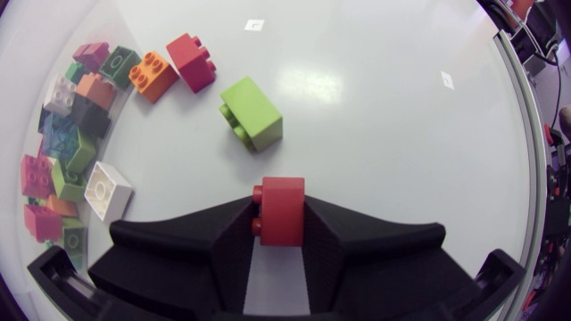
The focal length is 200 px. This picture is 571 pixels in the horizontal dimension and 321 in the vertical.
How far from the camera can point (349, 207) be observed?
0.115 m

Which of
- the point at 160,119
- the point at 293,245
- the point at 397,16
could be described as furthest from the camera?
the point at 397,16

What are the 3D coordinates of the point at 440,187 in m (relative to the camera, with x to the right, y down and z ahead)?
(0.124, 0.032, 0.114)

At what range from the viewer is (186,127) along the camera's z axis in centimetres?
13.3

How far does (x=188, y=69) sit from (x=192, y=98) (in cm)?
2.7

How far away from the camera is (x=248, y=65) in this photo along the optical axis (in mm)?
145

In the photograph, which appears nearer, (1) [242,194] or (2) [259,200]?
(2) [259,200]

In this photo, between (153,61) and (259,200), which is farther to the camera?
(153,61)

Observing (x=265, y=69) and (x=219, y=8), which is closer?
(x=265, y=69)

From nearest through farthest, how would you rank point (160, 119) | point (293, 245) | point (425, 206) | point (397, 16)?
point (293, 245)
point (425, 206)
point (160, 119)
point (397, 16)

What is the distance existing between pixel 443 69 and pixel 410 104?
0.081 meters

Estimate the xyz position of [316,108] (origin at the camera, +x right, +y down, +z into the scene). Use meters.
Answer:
(0.026, -0.025, 0.133)

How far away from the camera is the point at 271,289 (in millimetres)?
102

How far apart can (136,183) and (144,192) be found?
0.011 metres

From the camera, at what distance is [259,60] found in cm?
14.6

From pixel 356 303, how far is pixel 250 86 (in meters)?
0.103

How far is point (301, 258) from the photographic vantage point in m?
0.107

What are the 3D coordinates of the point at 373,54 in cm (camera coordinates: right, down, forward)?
(8.2, -7.8, 14.6)

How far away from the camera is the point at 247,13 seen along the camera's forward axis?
0.164 m

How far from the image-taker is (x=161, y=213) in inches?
4.57

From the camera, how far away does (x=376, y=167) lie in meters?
0.121

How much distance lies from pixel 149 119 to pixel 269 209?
0.120 metres

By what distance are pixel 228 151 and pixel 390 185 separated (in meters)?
0.108
